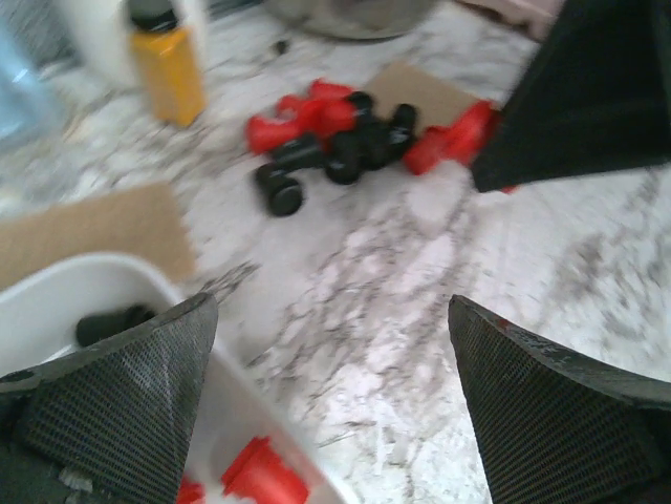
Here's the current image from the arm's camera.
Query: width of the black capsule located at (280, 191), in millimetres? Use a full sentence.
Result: The true width of the black capsule located at (280, 191) is 30mm.
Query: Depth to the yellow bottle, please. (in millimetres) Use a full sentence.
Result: Along the camera's viewing axis, the yellow bottle is 328mm out.
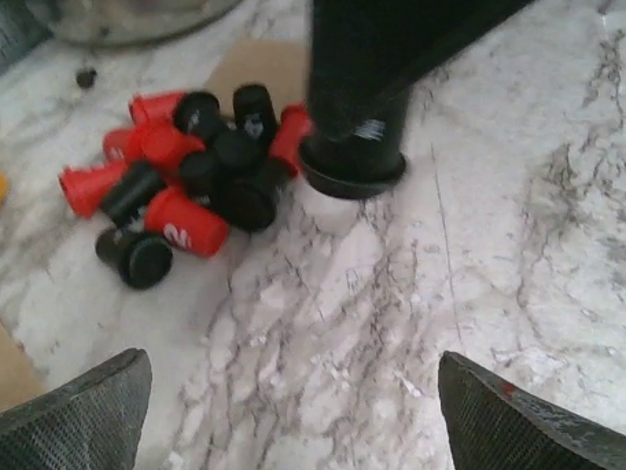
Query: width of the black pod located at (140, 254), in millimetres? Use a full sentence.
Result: The true width of the black pod located at (140, 254) is 30mm.
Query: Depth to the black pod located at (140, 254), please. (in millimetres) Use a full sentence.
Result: Along the camera's viewing axis, the black pod located at (140, 254) is 308mm out.
